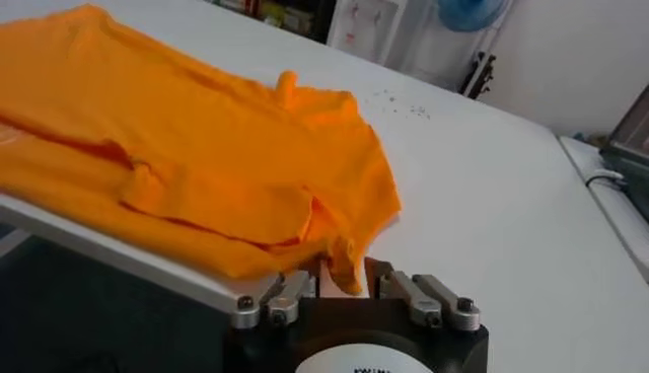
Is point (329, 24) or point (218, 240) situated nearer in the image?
point (218, 240)

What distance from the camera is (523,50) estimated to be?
1751 mm

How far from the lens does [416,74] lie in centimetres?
195.0

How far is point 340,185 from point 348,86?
0.276 metres

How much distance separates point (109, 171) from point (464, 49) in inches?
76.42

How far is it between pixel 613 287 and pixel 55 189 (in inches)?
21.37

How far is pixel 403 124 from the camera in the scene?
0.520 metres

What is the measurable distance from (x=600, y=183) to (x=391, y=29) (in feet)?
3.923

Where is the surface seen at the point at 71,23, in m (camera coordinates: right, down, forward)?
(-0.366, -0.233, 0.468)

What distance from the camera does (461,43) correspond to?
5.905 feet

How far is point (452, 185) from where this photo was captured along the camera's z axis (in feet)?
1.388

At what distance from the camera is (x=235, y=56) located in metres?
0.544

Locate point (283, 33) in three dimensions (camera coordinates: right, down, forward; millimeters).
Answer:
(-94, -320, 687)

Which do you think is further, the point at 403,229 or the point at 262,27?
the point at 262,27

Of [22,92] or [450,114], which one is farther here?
[450,114]

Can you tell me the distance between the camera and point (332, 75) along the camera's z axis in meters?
0.590

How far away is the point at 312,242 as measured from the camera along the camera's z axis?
283 mm

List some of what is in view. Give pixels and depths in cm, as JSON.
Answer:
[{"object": "shirt", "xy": [204, 152], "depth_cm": 34.7}]
